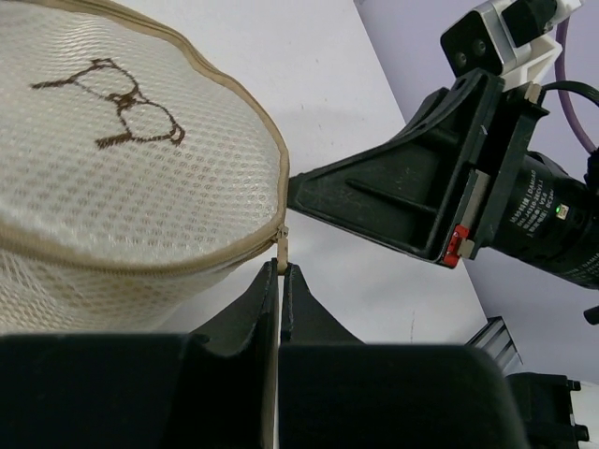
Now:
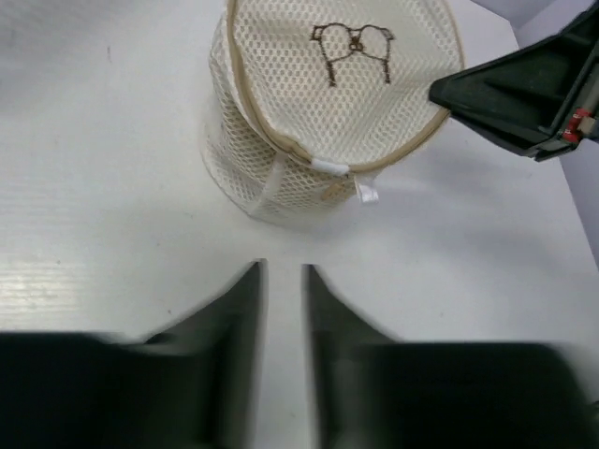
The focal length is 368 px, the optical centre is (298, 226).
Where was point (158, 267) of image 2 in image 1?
out of view
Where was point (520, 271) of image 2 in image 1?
[383, 249]
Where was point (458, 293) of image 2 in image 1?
[325, 287]
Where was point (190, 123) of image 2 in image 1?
out of view
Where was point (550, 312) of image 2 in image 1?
[413, 282]
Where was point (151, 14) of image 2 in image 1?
out of view
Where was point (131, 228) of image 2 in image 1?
out of view
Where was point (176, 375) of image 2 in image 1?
on the gripper
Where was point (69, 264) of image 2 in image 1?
out of view
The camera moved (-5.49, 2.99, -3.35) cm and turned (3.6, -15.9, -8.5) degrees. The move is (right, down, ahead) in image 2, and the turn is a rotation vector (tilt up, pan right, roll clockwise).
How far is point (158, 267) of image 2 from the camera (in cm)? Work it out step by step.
Same point in image 1: out of view, so can't triangulate
Depth ≈ 27.3 cm
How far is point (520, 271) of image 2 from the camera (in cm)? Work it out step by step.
Same point in image 1: (383, 249)
Lens distortion: small
Corrected for the turn = (383, 249) rotated by (-3.6, 15.9, 8.5) degrees = (495, 298)
Parallax in y = 298 - 271 = 27 px
Pixels from centre = 298 - 226 = 72 px
Depth = (focal length · move down - pixels from centre · move ahead) / parallax = (368 · 2.99 - 72 · (-3.35)) / 27 = (1100.32 - (-241.2)) / 27 = 1341.52 / 27 = 49.7 cm
